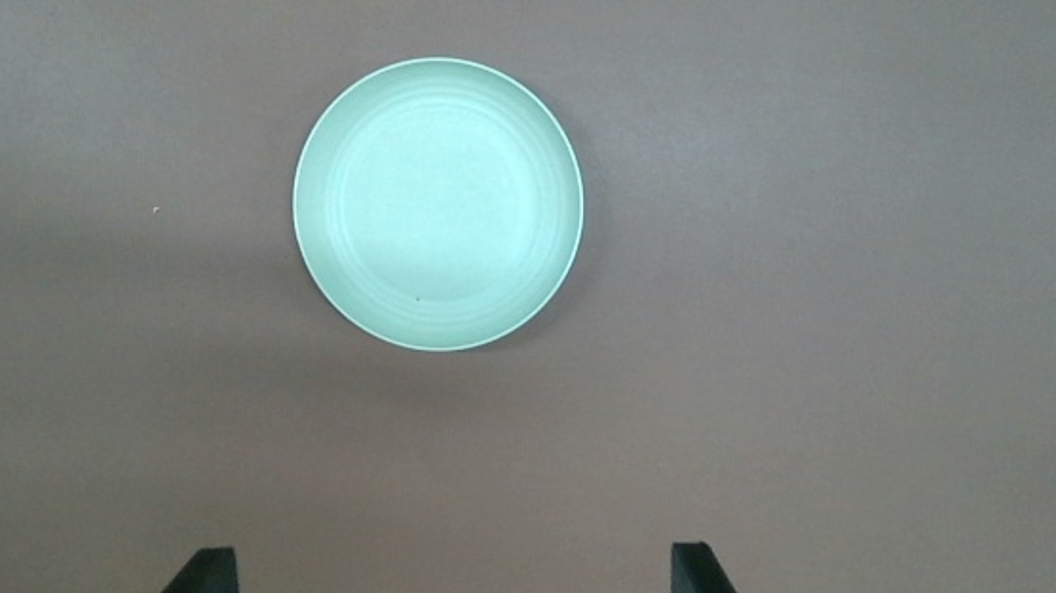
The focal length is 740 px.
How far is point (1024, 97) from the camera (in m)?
0.568
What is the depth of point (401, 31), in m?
0.575
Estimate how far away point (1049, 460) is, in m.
0.604
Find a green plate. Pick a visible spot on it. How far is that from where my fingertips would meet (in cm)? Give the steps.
Where the fingertips would meet: at (455, 559), depth ≈ 16.4 cm
Green plate: at (437, 192), depth ≈ 58.6 cm
Ahead = object depth - fingertip depth = 58.6 - 16.4 = 42.2 cm
Right of the fingertips ≈ -4.2 cm
Down from the fingertips ≈ -13.8 cm
Straight-line distance = √(ahead² + right² + down²) = √(42.2² + (-4.2)² + (-13.8)²) = 44.6 cm
